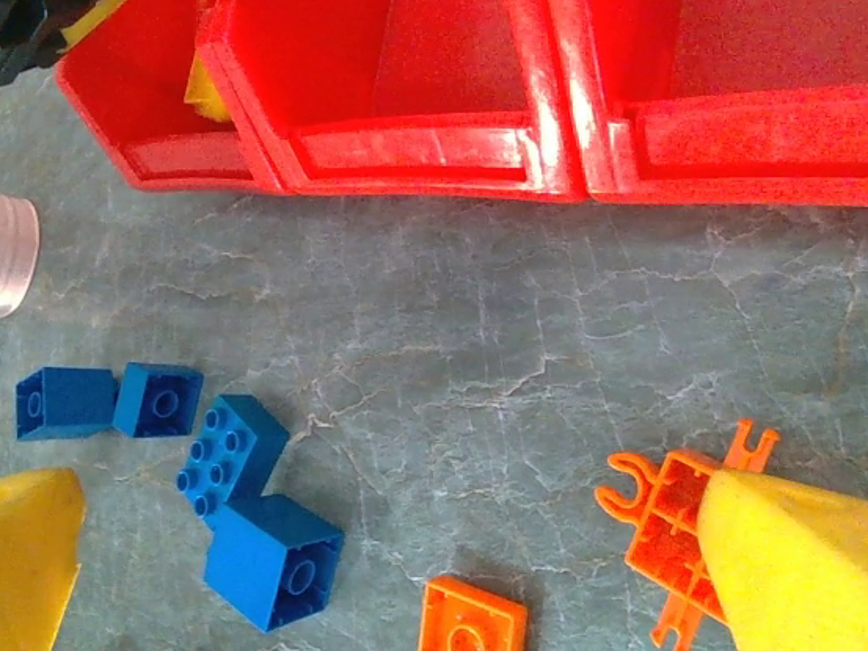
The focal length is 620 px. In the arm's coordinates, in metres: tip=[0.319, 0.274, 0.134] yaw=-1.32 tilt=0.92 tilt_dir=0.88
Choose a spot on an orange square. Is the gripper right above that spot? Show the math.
Orange square: at (466, 618)
Spot straight below the gripper: (613, 465)
Offset right in the image ≈ -0.053 m
Offset up in the image ≈ -0.048 m
Image right, in the arm's axes = (cos(yaw), sin(yaw)) = (cos(-1.32), sin(-1.32)) = (0.248, -0.969)
Image up, in the arm's axes = (-sin(yaw), cos(yaw)) = (0.969, 0.248)
Move = offset right × image right + offset up × image up = -0.053 × (0.248, -0.969) + (-0.048) × (0.969, 0.248) = (-0.060, 0.039) m
New position = tip + move = (0.319, 0.274) + (-0.060, 0.039) = (0.259, 0.313) m
Distance to move = √((-0.060)² + 0.039²) = 0.072 m
Lined up (within 0.02 m)? 0.072 ≥ 0.02, so no
